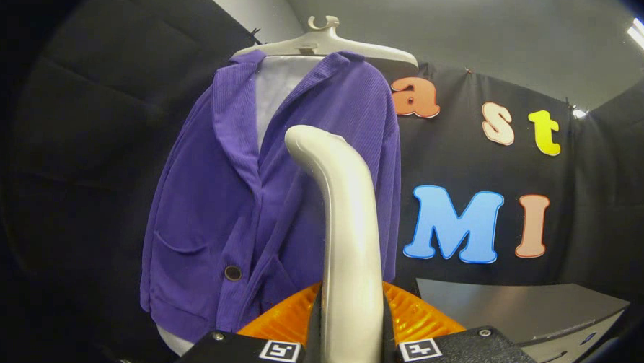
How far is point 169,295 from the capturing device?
0.28 meters

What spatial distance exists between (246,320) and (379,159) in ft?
0.94

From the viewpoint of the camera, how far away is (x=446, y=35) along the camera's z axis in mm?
1755

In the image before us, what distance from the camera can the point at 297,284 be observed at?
0.797 ft

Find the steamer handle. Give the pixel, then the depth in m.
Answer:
(349,251), 0.116 m

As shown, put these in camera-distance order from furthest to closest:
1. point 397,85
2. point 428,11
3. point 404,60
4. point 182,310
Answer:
point 428,11
point 397,85
point 404,60
point 182,310

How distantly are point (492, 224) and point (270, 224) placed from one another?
2.648 feet

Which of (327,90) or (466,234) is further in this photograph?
(466,234)

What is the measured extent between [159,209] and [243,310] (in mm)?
227

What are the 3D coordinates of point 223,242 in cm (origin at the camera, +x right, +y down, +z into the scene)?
(-12.9, 8.9, 28.1)

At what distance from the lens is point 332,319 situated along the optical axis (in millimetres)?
91

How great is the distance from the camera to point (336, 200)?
0.458 feet

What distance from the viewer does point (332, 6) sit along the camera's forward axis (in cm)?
182.1

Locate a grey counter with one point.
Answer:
(522, 309)

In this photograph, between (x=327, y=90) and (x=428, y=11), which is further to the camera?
(x=428, y=11)

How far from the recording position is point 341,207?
0.443ft

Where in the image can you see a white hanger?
(323, 41)

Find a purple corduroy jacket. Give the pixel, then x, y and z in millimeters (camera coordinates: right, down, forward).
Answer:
(226, 200), at (-127, 29, 294)

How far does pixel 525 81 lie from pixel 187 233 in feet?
11.12

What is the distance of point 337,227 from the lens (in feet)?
0.42

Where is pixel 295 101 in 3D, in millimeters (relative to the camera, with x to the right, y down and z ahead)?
(-39, -128, 313)
